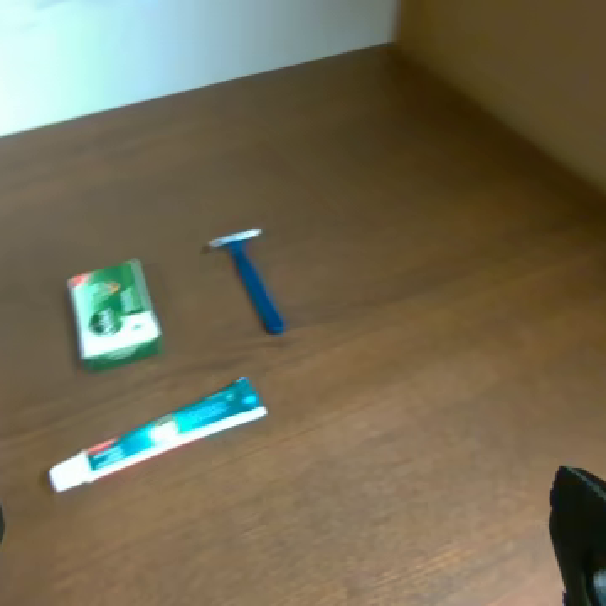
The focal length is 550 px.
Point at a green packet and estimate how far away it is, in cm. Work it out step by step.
Pixel: (118, 325)
Edges: (77, 325), (152, 305)
Apparent size = sqrt((152 - 77)**2 + (325 - 305)**2) = 78 px
True size ~ 5.9 cm
Distance = focal length * true size / apparent size = 550 * 5.9 / 78 = 41.6 cm
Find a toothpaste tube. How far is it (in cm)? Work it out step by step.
Pixel: (229, 409)
Edges: (54, 488), (256, 395)
Apparent size = sqrt((256 - 54)**2 + (488 - 395)**2) = 222 px
True size ~ 14.7 cm
Distance = focal length * true size / apparent size = 550 * 14.7 / 222 = 36.4 cm
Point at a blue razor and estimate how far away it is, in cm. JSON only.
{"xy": [234, 243], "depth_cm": 50.5}
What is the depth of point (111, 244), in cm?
51.6
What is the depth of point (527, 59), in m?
0.598
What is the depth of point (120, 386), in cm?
41.3
